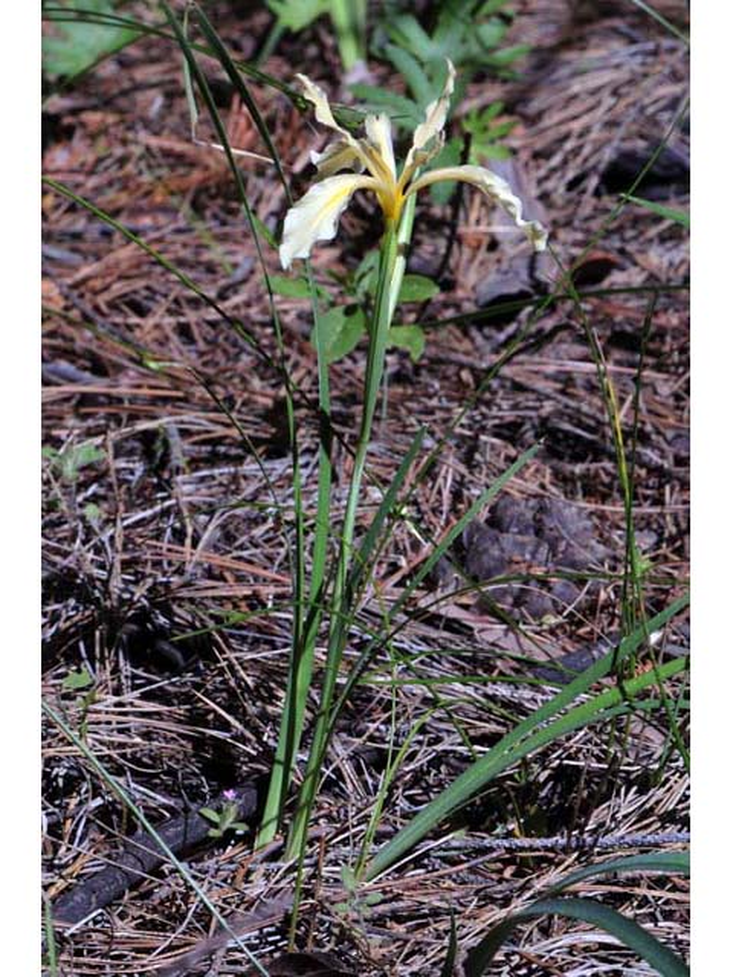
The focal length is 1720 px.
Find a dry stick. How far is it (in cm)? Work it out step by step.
Pixel: (142, 860)
Edges: (54, 916), (254, 788)
Size in the image = √((254 - 54)² + (916 - 788)²) = 237 px
Physical size ≈ 8.0 cm
Distance = focal length × physical size / size in the image = 1720 × 8.0 / 237 = 58.1 cm
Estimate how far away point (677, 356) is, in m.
0.85
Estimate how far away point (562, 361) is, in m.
0.85
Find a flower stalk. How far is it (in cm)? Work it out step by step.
Pixel: (295, 245)
Edges: (289, 855), (448, 61)
Size in the image = √((448 - 289)² + (855 - 61)²) = 810 px
Physical size ≈ 26.1 cm
Distance = focal length × physical size / size in the image = 1720 × 26.1 / 810 = 55.4 cm
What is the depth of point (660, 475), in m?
0.78
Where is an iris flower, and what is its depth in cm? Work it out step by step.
Pixel: (381, 174)
Edges: (289, 211), (500, 177)
Size in the image = √((500 - 289)² + (211 - 177)²) = 214 px
Physical size ≈ 6.8 cm
Distance = focal length × physical size / size in the image = 1720 × 6.8 / 214 = 54.7 cm
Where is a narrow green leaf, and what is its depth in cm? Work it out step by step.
Pixel: (530, 739)
Edges: (365, 877), (677, 605)
Size in the image = √((677 - 365)² + (877 - 605)²) = 414 px
Physical size ≈ 13.3 cm
Distance = focal length × physical size / size in the image = 1720 × 13.3 / 414 = 55.3 cm
